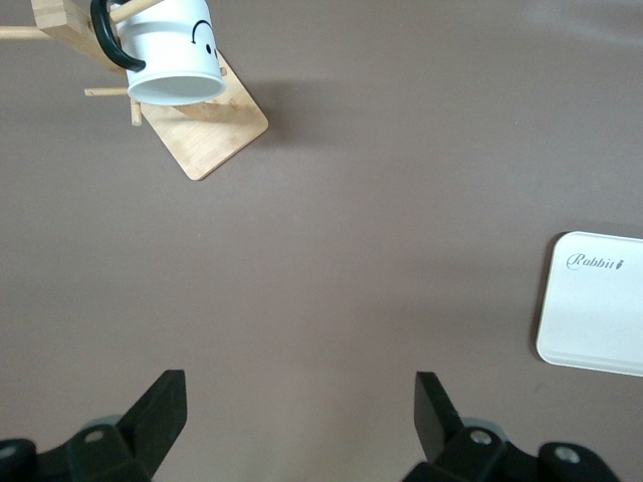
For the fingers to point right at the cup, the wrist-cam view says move up.
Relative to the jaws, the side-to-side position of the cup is 13.4 centimeters to the left.
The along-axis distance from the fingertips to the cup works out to 20.6 centimeters.
